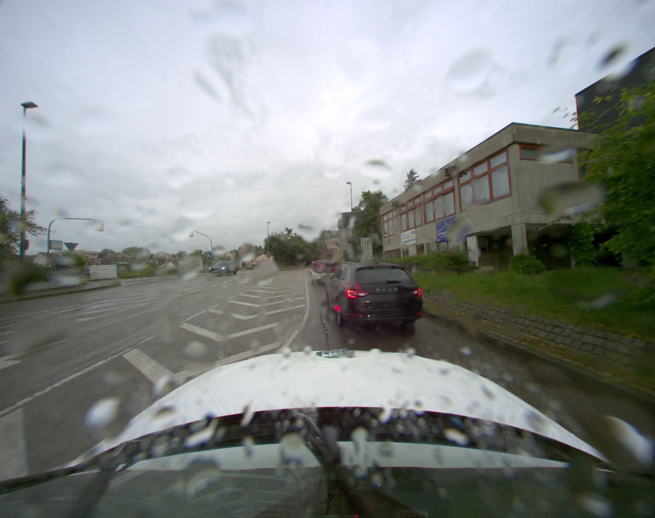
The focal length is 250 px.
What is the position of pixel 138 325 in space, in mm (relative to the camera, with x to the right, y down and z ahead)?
(-4904, 1685, 6193)

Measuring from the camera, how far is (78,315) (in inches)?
308

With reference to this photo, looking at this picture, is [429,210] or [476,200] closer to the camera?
[476,200]

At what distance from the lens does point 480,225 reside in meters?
14.2

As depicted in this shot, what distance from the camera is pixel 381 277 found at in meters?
4.62

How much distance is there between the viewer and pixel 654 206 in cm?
263

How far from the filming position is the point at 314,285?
15.0 meters

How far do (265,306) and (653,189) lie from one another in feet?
27.6

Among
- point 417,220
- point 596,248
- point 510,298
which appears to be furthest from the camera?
point 417,220

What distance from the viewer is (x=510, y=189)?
1235cm

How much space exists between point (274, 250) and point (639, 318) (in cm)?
5477

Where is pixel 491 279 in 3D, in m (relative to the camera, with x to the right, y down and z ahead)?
(4.19, 0.56, 6.45)

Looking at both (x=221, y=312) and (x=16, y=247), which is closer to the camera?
(x=221, y=312)

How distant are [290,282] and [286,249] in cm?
4080

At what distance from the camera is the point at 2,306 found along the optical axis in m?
9.83

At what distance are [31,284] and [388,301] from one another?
20.4m

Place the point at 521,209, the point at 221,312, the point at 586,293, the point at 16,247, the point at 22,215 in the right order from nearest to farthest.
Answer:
1. the point at 586,293
2. the point at 221,312
3. the point at 521,209
4. the point at 16,247
5. the point at 22,215

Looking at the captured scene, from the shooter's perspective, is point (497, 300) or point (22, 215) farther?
point (22, 215)

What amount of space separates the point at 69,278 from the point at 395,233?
2516 centimetres

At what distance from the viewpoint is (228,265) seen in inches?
1152

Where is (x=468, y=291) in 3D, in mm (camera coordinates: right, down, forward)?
(3518, 855, 6300)

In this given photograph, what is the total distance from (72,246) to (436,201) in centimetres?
2967

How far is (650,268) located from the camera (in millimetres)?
2761
